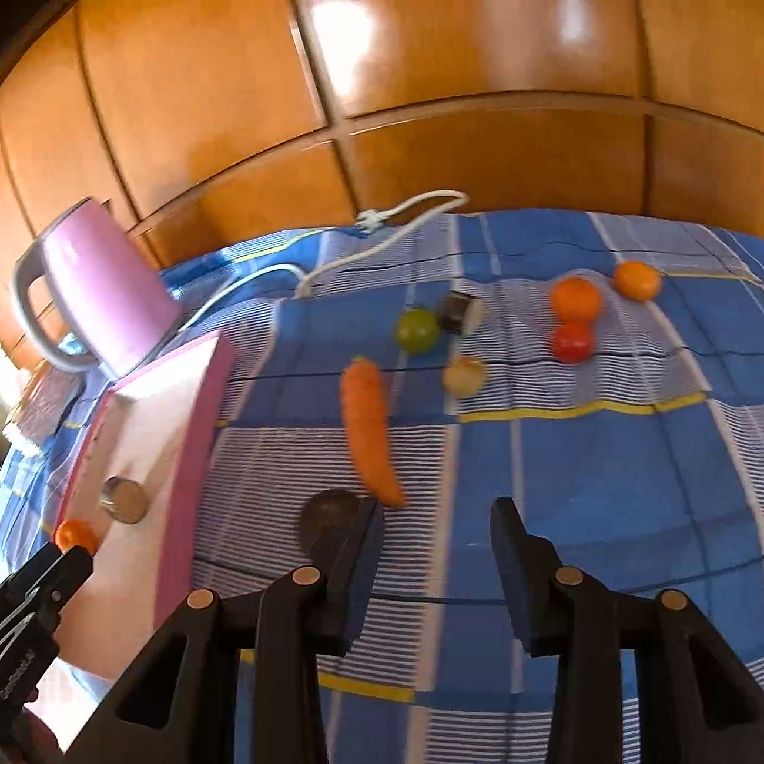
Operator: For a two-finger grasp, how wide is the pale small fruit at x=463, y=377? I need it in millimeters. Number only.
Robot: 27
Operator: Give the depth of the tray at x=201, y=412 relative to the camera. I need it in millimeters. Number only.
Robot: 229
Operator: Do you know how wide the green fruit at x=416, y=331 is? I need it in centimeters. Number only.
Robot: 3.1
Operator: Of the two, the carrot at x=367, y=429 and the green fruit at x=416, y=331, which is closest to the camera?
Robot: carrot
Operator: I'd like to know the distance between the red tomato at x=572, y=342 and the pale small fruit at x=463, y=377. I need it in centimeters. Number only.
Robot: 7.5
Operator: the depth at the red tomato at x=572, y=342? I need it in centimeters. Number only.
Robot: 22.0
